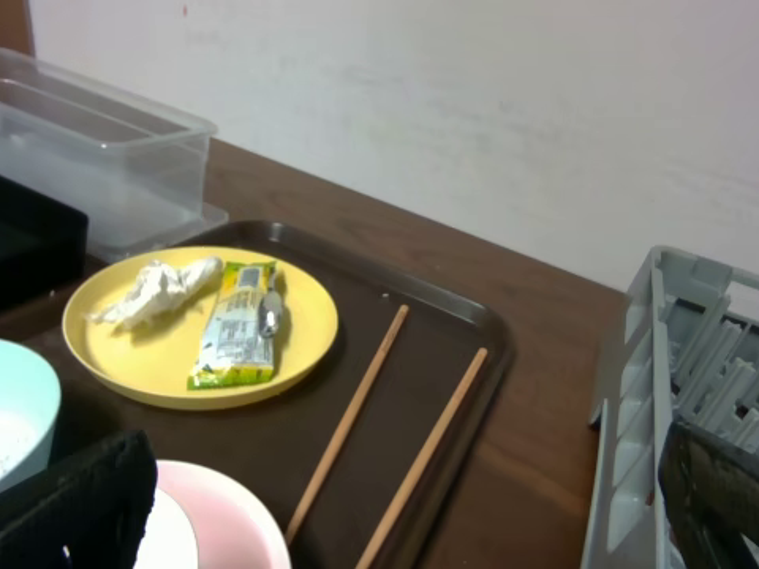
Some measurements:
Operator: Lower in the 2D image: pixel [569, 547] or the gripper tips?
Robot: pixel [569, 547]
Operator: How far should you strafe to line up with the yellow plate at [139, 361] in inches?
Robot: 6.7 left
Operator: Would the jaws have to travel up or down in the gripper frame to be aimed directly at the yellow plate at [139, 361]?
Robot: down
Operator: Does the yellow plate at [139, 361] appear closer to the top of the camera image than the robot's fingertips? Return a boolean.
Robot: true
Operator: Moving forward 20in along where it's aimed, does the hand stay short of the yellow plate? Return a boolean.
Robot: false
